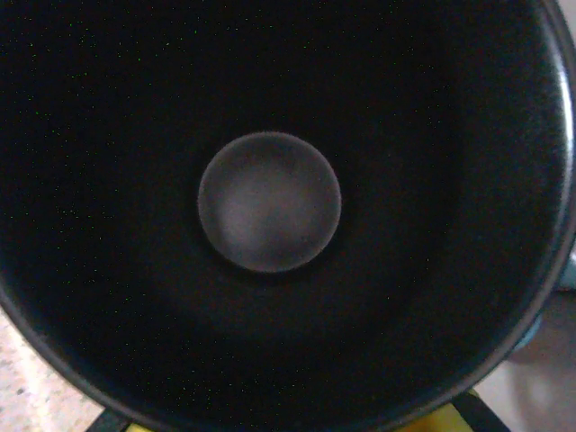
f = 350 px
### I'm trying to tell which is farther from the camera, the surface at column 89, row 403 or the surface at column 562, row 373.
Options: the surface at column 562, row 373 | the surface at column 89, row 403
the surface at column 89, row 403

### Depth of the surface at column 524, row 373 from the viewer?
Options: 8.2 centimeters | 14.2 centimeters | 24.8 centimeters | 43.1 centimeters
14.2 centimeters

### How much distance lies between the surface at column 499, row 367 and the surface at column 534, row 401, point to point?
1.7 centimeters

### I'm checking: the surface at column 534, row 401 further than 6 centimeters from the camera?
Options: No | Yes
Yes

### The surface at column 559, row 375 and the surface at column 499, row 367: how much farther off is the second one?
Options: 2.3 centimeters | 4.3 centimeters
2.3 centimeters

